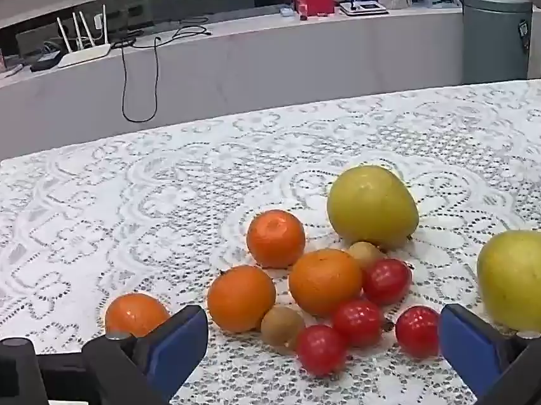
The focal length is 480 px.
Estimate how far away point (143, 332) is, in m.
0.27
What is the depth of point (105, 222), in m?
0.43
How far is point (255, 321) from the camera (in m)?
0.29
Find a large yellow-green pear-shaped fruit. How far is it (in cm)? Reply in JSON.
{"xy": [370, 207], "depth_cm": 33.7}
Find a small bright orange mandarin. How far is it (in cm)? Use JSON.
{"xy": [275, 238], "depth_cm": 34.2}
